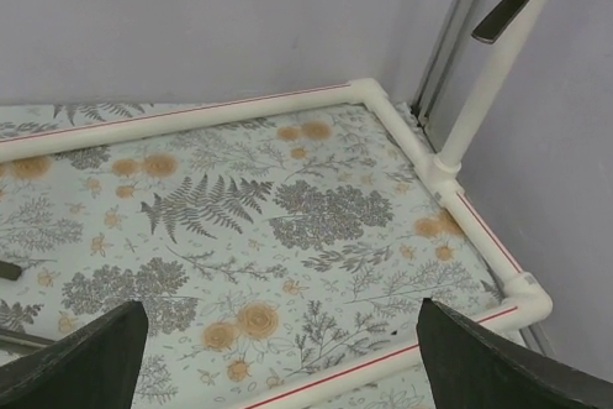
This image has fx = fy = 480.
Prompt: Determine how far the end effector tips are from the white pipe at pixel [507, 46].
A. 403 millimeters B. 231 millimeters C. 1226 millimeters D. 703 millimeters
Response: A

